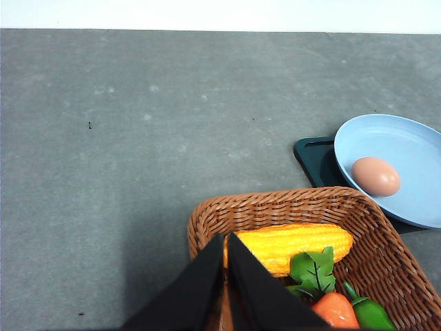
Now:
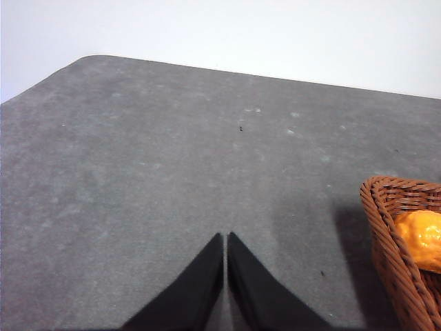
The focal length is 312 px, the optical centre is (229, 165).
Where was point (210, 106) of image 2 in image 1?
[50, 96]
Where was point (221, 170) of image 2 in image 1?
[65, 197]
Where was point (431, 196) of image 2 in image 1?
[257, 207]
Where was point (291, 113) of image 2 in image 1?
[150, 87]
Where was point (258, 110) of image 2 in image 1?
[112, 90]
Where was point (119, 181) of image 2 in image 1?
out of view
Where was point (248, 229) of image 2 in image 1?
[95, 273]
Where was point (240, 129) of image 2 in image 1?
[89, 126]
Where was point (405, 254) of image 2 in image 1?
hidden
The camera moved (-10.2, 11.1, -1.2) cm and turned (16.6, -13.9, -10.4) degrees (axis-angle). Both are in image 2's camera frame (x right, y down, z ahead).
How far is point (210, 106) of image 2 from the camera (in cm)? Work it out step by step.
In image 1: (50, 96)
Lens distortion: small
With the camera's turn undone = (50, 96) rotated by (-16.6, 13.9, 10.4) degrees = (149, 169)
Shift in y = 169 - 106 = 63 px
Pixels from centre = 169 - 165 = 4 px
Depth = (focal length × move down - pixels from centre × move ahead) / shift = (312 × 11.1 - 4 × (-1.2)) / 63 = (3463.2 - (-4.8)) / 63 = 3468 / 63 = 55.0 cm
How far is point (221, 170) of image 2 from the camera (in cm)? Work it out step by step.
In image 1: (65, 197)
Lens distortion: small
With the camera's turn undone = (65, 197) rotated by (-16.6, 13.9, 10.4) degrees = (135, 263)
Shift in y = 263 - 170 = 93 px
Pixels from centre = 263 - 165 = 98 px
Depth = (focal length × move down - pixels from centre × move ahead) / shift = (312 × 11.1 - 98 × (-1.2)) / 93 = (3463.2 - (-117.6)) / 93 = 3580.8 / 93 = 38.5 cm
